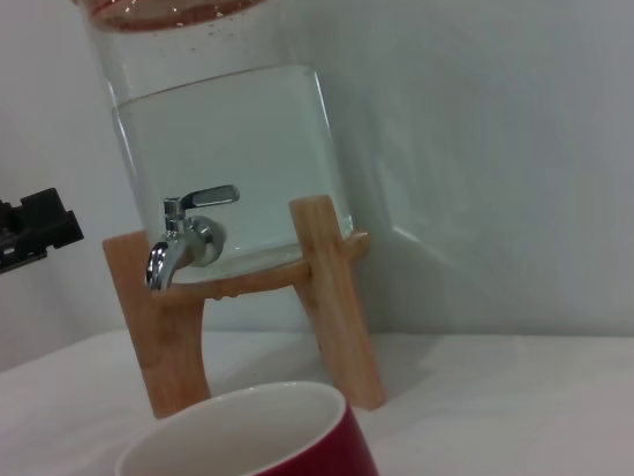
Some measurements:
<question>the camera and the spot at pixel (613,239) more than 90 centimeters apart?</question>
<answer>Nope.</answer>
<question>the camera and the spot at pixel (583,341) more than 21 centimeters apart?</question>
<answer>Yep.</answer>
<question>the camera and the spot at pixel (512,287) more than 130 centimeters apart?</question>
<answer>Nope.</answer>
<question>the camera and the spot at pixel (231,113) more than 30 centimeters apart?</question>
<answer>Yep.</answer>
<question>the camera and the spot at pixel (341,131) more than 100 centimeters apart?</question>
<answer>Nope.</answer>
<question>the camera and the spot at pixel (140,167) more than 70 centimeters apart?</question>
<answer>Nope.</answer>
